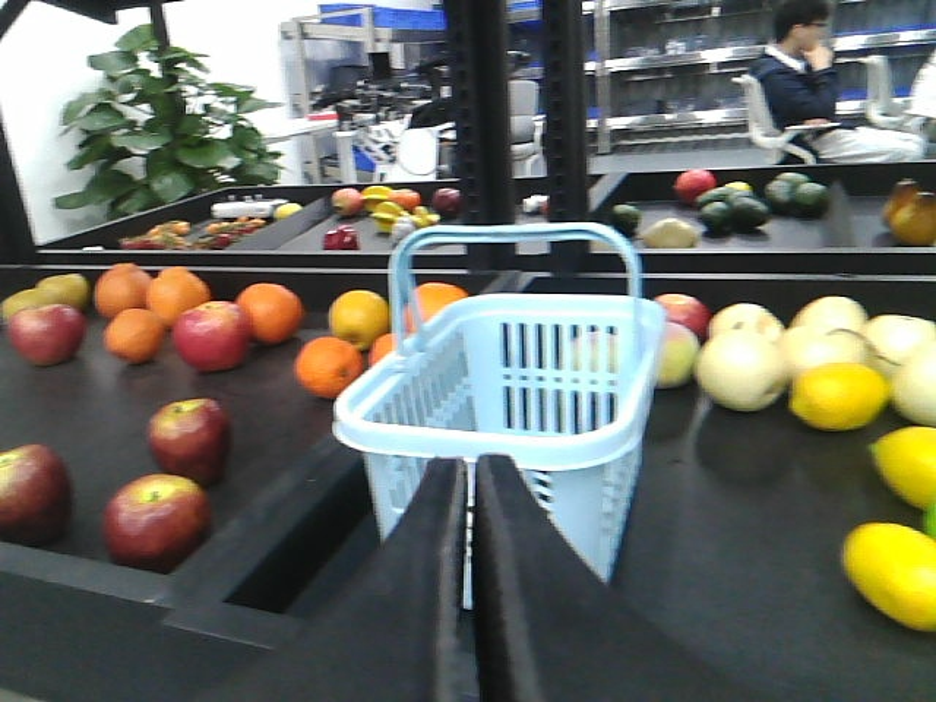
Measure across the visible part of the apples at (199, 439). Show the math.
Real size ≈ 7.4 cm
Edges: (149, 423), (228, 449)
Size in pixels = √((228 - 149)² + (449 - 423)²) = 83 px
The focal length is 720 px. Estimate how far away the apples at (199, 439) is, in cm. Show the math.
Depth = focal length × real size / size in pixels = 720 × 7.4 / 83 = 64.2 cm
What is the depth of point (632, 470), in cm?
57.7
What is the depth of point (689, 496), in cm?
61.1
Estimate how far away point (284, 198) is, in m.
2.094
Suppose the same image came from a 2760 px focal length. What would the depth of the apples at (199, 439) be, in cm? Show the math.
Depth = focal length × real size / size in pixels = 2760 × 7.4 / 83 = 246.1 cm
